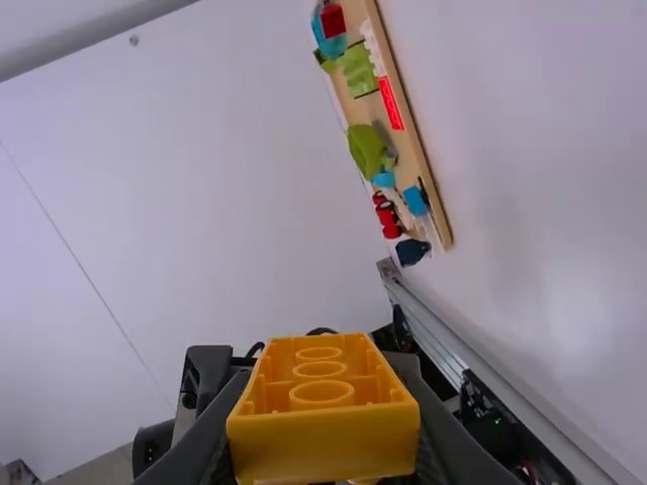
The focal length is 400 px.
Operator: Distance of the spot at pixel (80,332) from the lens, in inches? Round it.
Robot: I'd say 32 in.
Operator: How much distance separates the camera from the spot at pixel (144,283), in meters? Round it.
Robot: 0.81 m, roughly.
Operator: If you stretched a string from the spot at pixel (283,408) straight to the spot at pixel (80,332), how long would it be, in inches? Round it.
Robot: Somewhere around 35 in.
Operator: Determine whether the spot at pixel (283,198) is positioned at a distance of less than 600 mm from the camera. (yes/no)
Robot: No.
